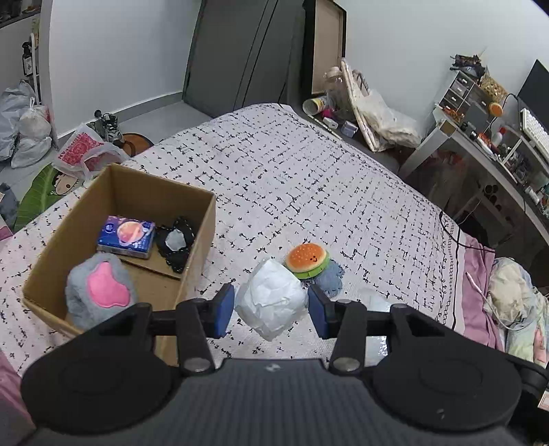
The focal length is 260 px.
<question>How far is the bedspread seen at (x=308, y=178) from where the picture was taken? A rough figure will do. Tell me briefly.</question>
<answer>In camera coordinates, the bedspread seen at (x=308, y=178) has a depth of 523 mm.</answer>
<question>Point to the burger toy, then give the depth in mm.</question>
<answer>(x=307, y=259), 336 mm</answer>
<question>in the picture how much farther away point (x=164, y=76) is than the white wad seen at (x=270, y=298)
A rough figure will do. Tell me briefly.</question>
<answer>The depth of point (x=164, y=76) exceeds that of the white wad seen at (x=270, y=298) by 1130 mm.</answer>
